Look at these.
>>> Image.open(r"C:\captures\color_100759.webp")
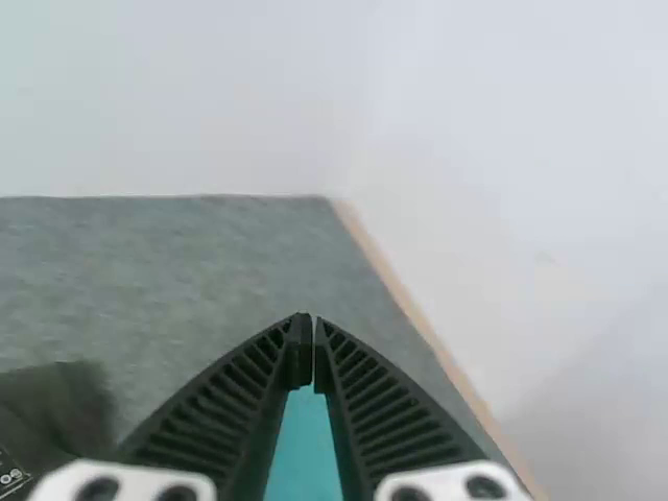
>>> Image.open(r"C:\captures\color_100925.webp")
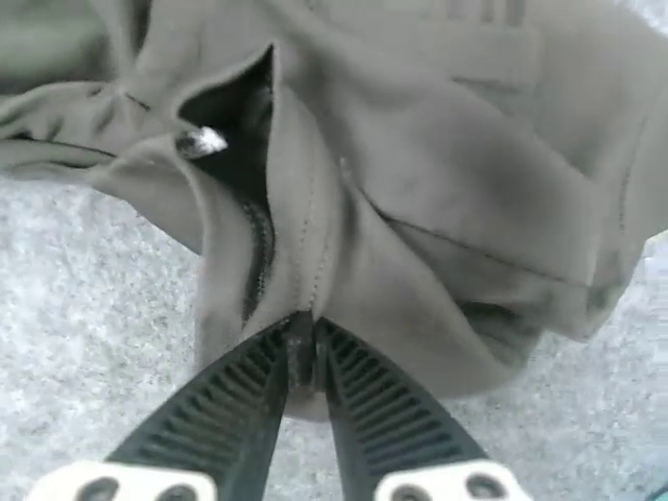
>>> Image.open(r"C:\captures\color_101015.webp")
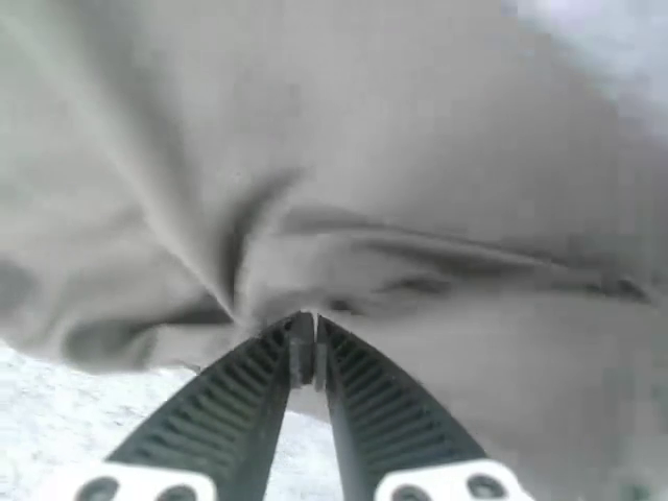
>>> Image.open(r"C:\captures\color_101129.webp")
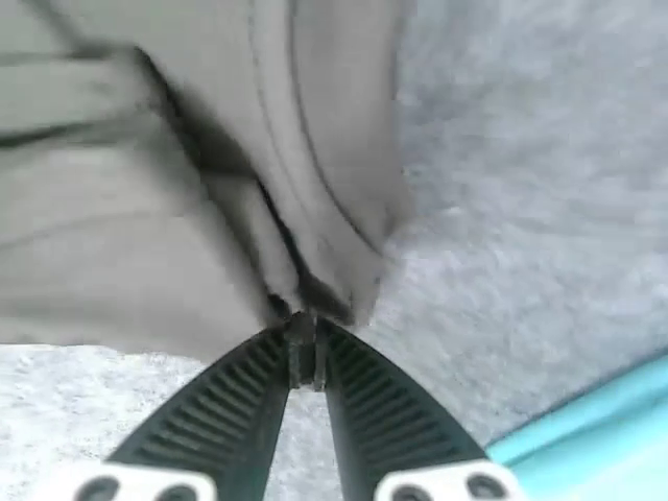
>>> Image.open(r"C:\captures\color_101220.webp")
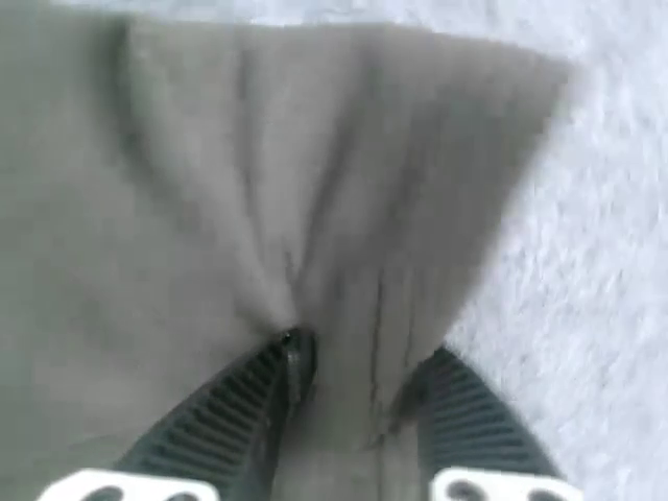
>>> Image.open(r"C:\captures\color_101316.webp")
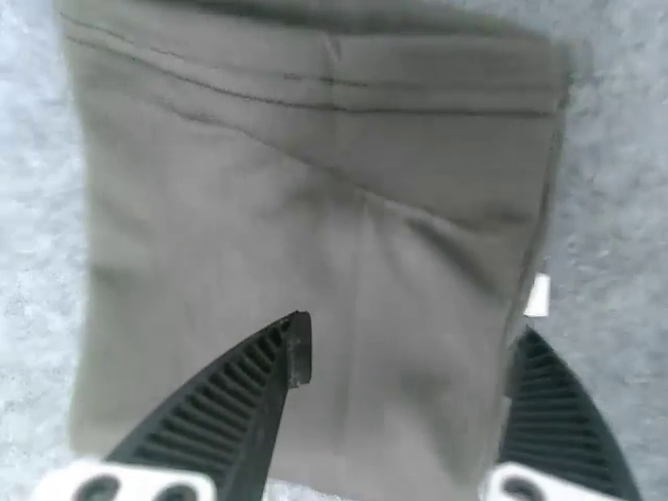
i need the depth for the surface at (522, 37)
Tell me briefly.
Maybe 0.147 m.

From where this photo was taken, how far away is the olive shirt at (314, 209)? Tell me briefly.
The olive shirt at (314, 209) sits about 0.159 m away.

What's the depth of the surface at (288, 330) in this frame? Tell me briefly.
It's 0.124 m away.

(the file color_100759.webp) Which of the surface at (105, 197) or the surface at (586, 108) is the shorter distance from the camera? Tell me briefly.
the surface at (586, 108)

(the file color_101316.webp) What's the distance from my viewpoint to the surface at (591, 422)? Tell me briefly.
Close to 0.086 m.

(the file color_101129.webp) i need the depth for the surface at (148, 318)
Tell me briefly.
0.149 m, roughly.

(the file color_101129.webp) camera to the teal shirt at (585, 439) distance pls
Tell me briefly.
0.165 m.

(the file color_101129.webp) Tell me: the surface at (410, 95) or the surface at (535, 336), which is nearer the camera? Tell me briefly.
The surface at (410, 95) is closest.

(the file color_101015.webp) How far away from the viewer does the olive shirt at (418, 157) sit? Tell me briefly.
About 0.122 m.

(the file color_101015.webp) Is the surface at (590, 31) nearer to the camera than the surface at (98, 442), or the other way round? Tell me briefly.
Going with the surface at (590, 31).

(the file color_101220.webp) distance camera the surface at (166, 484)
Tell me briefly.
Roughly 0.075 m from the viewpoint.

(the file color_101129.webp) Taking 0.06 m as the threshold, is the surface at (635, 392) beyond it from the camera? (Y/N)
Y

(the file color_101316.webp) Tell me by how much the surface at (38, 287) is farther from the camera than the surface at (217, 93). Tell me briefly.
Close to 0.035 m.

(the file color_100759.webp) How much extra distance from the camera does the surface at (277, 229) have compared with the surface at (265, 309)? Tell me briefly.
The surface at (277, 229) sits 0.112 m further back.

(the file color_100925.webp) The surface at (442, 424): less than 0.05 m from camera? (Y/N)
N

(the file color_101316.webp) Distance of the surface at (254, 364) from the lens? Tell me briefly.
Somewhere near 0.108 m.

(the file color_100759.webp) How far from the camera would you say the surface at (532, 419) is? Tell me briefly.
About 0.559 m from the camera.

